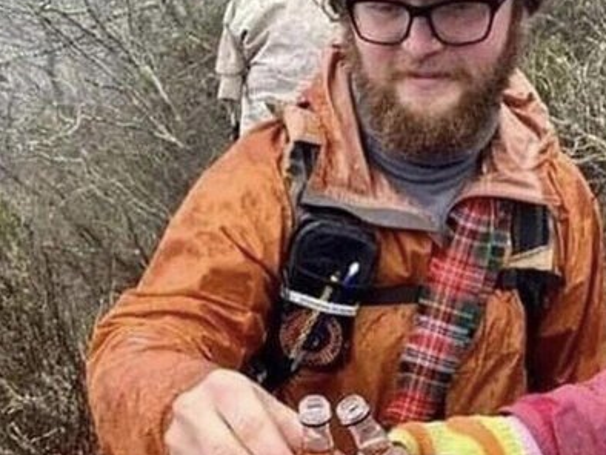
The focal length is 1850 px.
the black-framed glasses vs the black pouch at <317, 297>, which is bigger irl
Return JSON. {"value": "black pouch"}
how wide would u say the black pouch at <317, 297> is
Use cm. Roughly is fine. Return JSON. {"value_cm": 8}
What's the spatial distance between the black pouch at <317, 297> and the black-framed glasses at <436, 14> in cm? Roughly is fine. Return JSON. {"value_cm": 28}
